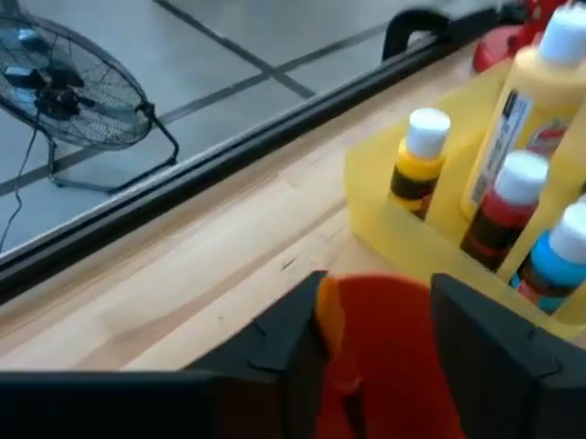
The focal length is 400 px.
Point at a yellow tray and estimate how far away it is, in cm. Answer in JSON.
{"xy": [419, 246], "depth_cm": 26.3}
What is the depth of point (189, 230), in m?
0.320
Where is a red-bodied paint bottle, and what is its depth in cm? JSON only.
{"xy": [509, 202], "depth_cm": 24.5}
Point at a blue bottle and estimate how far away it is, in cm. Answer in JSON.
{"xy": [559, 266], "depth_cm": 22.1}
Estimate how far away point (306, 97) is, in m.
1.976
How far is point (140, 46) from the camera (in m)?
2.219
